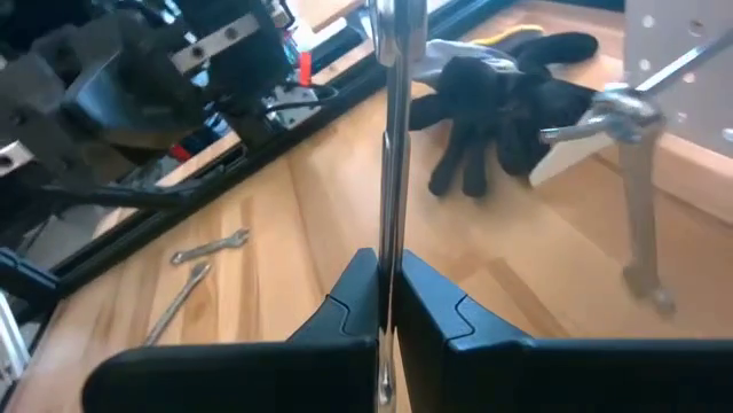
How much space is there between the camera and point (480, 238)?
0.814 ft

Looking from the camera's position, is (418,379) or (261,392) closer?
(261,392)

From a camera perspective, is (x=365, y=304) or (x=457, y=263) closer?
(x=365, y=304)

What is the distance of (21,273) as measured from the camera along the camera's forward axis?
46.1cm

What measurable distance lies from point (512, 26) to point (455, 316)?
0.429 metres

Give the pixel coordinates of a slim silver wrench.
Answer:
(395,137)

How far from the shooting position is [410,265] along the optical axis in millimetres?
92

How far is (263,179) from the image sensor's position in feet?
1.490

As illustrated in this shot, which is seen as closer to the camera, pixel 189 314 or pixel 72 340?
pixel 189 314

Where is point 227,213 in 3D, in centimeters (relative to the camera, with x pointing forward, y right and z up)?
(44.2, -16.3, -1.3)

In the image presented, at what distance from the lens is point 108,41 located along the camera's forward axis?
158 millimetres

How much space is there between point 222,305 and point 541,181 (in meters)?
0.277

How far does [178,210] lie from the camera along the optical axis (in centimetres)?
47.8

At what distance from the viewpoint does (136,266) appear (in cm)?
46.4

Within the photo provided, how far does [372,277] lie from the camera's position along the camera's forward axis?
0.085 meters

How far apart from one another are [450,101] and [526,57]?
71 mm

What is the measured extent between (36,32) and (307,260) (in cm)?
21.8

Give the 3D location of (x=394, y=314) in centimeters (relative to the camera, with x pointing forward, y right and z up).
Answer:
(9.4, 0.7, -2.8)
